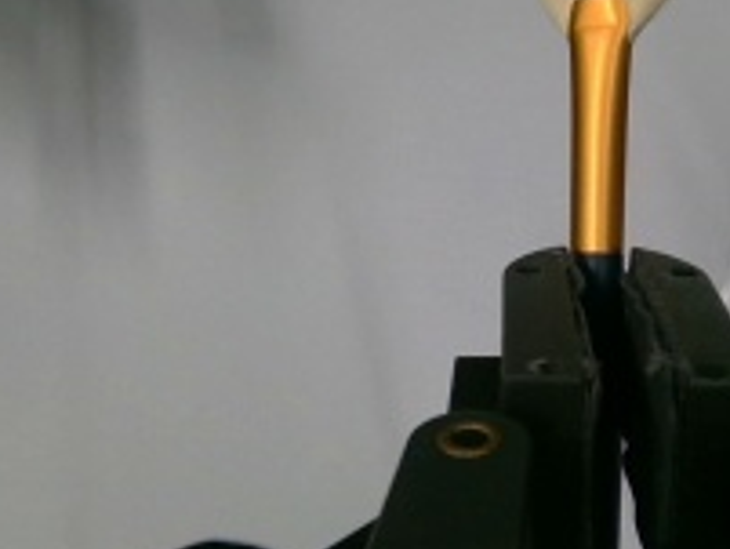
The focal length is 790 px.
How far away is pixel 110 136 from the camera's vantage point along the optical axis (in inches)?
13.52

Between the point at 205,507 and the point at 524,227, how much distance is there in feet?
0.455

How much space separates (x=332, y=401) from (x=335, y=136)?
10.9cm

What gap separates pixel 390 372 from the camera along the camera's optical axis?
10.43 inches

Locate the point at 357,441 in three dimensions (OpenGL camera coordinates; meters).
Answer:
(-0.001, -0.053, -0.257)

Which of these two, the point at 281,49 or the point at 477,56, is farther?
the point at 281,49

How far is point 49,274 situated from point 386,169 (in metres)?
0.129

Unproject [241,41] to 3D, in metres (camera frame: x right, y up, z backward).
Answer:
(-0.051, 0.100, -0.354)

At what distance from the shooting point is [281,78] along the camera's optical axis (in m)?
0.338

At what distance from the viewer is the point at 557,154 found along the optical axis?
0.949 ft

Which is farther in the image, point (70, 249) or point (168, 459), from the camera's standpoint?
point (70, 249)

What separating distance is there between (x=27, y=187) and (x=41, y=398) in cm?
9.3

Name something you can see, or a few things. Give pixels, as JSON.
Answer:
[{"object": "fan brush", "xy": [604, 92]}]

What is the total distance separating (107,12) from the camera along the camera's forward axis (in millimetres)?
380

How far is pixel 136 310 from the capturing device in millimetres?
300

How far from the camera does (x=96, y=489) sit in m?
0.272

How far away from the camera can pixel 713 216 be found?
261 millimetres

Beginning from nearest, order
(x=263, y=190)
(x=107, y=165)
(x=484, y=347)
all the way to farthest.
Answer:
(x=484, y=347) → (x=263, y=190) → (x=107, y=165)
